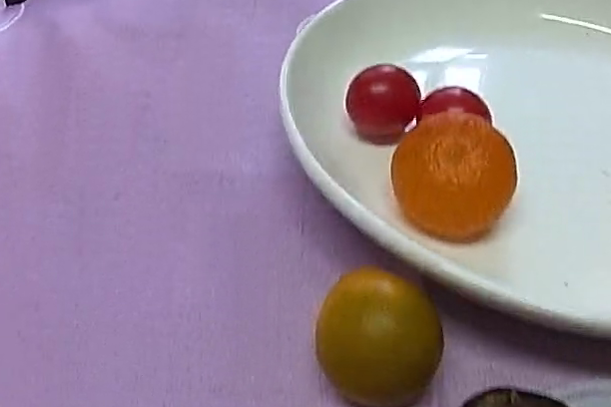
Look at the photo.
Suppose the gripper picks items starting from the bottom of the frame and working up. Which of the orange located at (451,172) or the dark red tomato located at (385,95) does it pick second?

The dark red tomato.

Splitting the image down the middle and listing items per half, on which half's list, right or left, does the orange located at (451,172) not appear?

Left.

